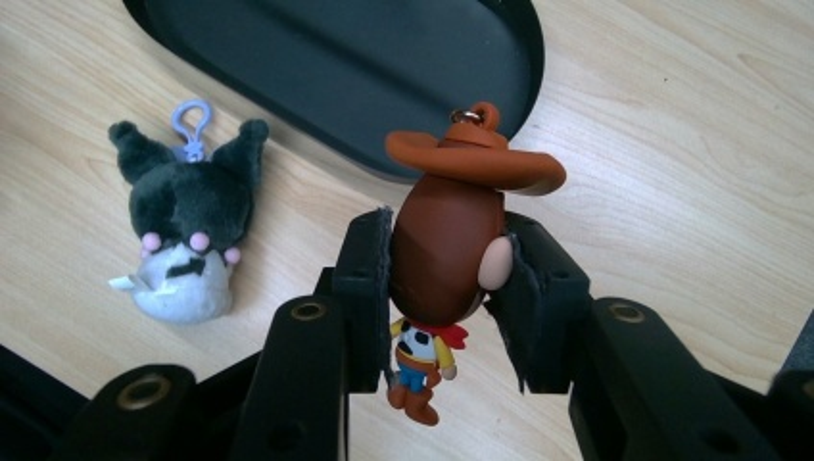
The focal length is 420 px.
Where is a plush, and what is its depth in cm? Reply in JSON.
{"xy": [191, 194], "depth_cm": 24.1}
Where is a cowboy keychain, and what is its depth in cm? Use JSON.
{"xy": [450, 244], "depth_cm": 9.0}
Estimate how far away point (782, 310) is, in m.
0.274
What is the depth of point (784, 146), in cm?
27.9
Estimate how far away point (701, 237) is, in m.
0.278
